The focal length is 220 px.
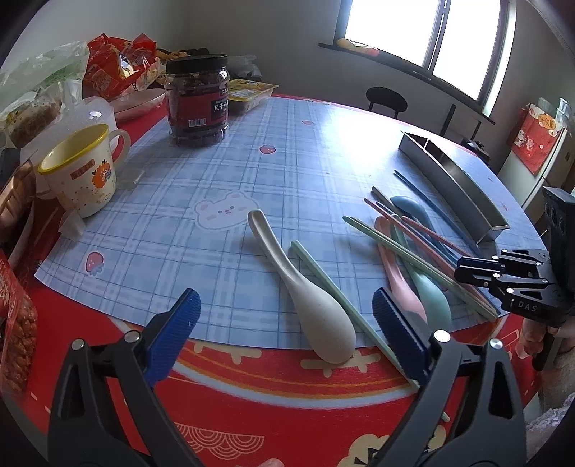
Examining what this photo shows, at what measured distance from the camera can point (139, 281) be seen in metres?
0.154

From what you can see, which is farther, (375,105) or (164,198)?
(375,105)

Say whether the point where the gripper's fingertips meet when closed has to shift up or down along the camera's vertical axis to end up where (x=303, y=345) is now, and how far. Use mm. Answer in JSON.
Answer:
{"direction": "down", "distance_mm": 48}

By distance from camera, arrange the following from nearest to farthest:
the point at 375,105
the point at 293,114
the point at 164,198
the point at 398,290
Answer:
1. the point at 398,290
2. the point at 164,198
3. the point at 293,114
4. the point at 375,105

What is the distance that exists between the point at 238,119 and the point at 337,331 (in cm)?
40.2

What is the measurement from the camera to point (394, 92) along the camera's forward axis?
3.093ft

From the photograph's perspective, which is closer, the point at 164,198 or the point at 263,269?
the point at 263,269

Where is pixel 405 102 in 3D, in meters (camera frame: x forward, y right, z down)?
(0.958, 0.663, -0.718)

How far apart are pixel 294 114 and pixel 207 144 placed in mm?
235

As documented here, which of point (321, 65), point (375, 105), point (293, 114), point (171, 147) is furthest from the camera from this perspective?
point (375, 105)

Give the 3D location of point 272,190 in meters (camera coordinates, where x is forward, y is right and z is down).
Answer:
(0.252, -0.017, -0.046)

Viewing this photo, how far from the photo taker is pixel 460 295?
0.176 meters

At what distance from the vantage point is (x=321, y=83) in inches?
42.93

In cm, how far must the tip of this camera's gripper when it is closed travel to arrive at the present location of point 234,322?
5.4

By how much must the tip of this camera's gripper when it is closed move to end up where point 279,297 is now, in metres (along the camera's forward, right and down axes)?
(0.037, -0.006, 0.018)

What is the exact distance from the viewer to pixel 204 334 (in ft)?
0.455

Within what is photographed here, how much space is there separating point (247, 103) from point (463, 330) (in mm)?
495

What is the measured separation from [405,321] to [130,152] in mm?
404

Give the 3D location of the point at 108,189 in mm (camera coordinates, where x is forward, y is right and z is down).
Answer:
(191, -207, -48)

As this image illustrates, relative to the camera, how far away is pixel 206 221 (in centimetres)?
20.8

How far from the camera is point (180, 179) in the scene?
247 millimetres

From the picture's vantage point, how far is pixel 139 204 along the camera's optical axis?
0.211 meters

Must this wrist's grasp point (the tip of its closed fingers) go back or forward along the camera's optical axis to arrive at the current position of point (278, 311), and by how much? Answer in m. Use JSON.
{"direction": "forward", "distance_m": 0.029}

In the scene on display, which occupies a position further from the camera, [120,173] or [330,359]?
[120,173]

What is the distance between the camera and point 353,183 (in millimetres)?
290

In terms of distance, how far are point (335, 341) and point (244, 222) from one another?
13.7 cm

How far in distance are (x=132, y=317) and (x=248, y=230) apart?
0.436ft
